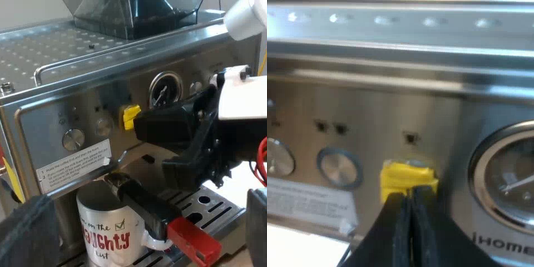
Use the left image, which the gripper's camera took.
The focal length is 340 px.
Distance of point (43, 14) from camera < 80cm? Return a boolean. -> false
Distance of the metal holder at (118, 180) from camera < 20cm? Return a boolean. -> false
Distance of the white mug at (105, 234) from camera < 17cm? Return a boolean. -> false
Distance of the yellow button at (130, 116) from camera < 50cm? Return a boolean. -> true
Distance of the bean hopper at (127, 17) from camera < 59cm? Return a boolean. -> true
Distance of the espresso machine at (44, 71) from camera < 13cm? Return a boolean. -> false
